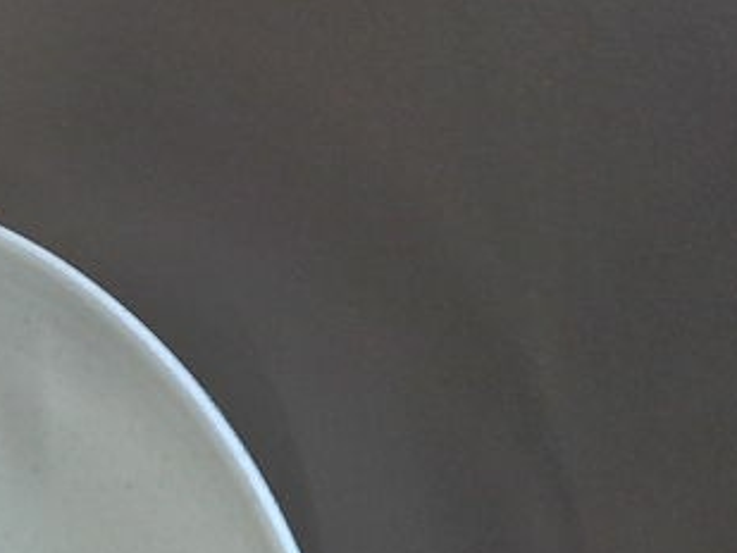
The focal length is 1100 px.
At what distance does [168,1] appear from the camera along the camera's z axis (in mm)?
198

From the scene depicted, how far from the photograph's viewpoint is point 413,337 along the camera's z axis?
18.8 cm

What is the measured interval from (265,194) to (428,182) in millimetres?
29

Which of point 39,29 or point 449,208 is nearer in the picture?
point 449,208

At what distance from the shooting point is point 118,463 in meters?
0.20

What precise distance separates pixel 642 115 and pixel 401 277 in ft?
0.15

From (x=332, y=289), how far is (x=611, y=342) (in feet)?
0.15

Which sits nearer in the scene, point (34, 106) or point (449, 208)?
point (449, 208)

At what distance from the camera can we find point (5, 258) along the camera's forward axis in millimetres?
194

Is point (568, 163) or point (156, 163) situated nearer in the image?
point (568, 163)

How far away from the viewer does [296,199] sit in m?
0.19

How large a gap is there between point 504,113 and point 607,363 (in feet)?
0.14

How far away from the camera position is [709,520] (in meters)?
0.18

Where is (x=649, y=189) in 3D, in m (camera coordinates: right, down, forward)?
(0.043, -0.014, 0.176)

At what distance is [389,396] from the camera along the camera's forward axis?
190 millimetres

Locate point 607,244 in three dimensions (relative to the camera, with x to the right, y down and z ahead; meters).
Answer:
(0.037, -0.005, 0.179)

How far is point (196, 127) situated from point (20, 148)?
0.04m

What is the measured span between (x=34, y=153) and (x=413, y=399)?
0.09m

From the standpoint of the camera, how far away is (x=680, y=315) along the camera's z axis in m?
0.18

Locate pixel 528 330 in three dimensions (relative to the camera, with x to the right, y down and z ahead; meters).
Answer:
(0.025, 0.008, 0.183)

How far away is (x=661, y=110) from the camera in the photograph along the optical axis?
0.574 feet
